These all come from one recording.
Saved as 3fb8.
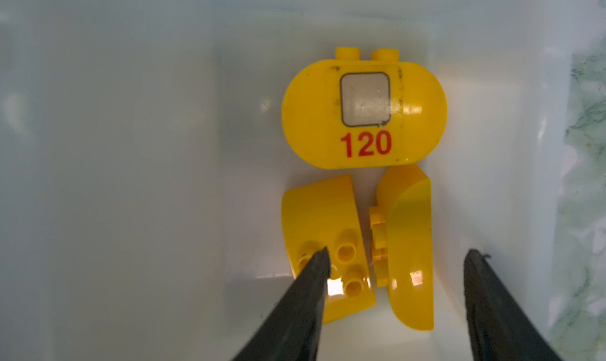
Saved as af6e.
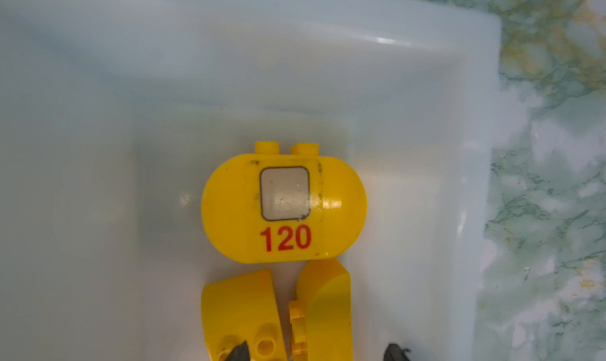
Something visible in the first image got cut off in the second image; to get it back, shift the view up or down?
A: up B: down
B
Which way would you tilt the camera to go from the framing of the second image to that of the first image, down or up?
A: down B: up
A
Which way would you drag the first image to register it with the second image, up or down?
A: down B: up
A
